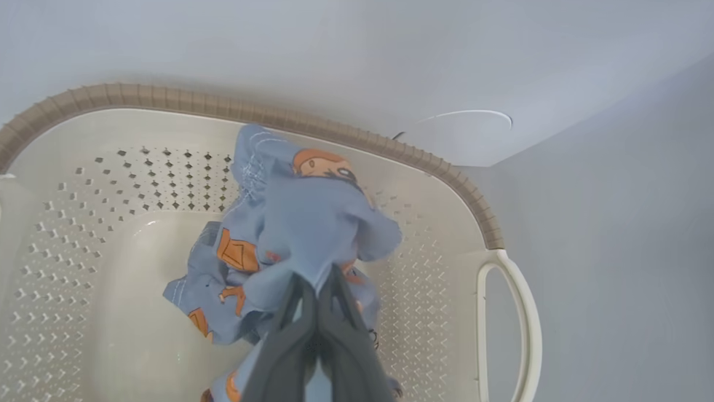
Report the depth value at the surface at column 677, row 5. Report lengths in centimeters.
about 18.2 centimeters

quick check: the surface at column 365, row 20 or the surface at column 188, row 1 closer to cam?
the surface at column 188, row 1

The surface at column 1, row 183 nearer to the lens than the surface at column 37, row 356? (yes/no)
yes

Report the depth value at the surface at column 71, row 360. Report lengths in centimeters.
about 23.4 centimeters

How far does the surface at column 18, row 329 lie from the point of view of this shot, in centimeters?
about 19.0 centimeters

